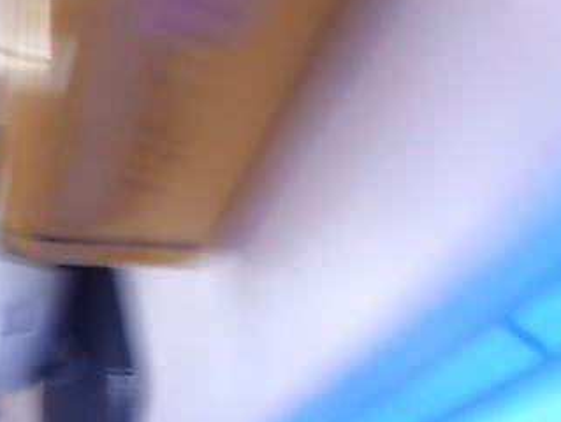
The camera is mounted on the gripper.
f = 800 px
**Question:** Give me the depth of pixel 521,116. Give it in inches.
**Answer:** 4.4 in

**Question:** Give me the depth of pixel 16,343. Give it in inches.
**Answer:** 16.0 in

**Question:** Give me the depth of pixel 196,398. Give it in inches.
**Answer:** 10.2 in

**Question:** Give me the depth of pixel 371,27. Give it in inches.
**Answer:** 6.0 in

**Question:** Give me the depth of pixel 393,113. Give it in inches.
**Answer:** 5.7 in

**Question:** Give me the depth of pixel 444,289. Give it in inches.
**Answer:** 5.1 in

